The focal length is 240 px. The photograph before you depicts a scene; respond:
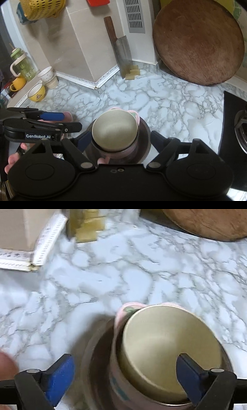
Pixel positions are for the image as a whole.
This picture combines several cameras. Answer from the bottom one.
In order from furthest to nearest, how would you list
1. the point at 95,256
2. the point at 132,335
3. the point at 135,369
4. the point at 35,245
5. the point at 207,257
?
the point at 207,257, the point at 95,256, the point at 35,245, the point at 132,335, the point at 135,369

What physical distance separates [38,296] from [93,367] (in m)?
0.165

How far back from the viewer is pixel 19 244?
329 mm

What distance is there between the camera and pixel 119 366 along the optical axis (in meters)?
0.241

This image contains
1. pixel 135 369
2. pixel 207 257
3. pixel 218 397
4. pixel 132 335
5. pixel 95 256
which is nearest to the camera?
pixel 218 397

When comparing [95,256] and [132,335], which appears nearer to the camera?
[132,335]

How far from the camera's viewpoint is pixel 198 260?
19.81 inches

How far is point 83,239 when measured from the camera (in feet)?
1.564

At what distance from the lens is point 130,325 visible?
0.819ft

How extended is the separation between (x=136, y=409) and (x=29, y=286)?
25.2cm

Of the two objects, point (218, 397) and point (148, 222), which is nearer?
point (218, 397)

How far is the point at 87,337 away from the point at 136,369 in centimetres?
14.4

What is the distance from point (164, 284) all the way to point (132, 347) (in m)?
0.224

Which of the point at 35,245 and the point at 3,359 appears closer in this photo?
the point at 3,359

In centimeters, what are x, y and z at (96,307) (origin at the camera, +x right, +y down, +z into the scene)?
(-4.2, -0.3, 38.9)

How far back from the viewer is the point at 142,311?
0.859 feet

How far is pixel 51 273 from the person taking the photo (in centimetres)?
41.8

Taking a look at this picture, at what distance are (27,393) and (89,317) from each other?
0.975 feet

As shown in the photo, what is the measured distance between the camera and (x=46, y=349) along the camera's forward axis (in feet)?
1.087

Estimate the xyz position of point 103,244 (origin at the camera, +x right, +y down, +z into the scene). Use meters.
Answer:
(-0.042, -0.132, 0.484)

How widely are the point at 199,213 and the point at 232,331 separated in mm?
275

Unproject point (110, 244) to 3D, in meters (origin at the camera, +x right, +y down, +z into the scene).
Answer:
(-0.026, -0.132, 0.487)

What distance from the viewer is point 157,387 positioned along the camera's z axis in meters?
0.221
